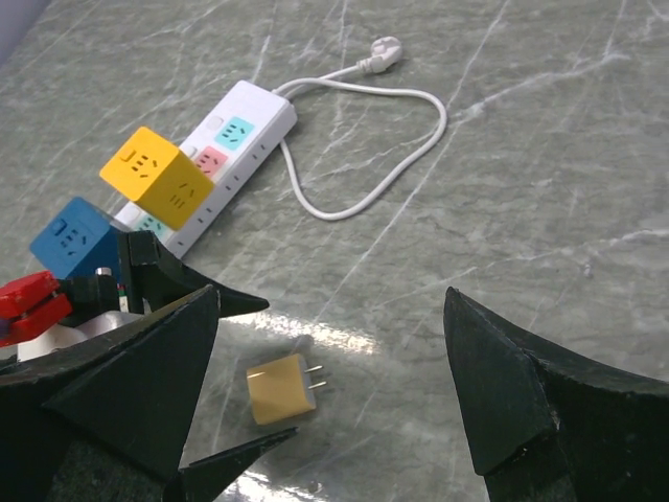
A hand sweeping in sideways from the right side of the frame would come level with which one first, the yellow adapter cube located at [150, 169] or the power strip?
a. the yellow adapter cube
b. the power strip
b

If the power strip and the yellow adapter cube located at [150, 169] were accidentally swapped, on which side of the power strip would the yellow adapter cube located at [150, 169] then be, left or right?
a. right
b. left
a

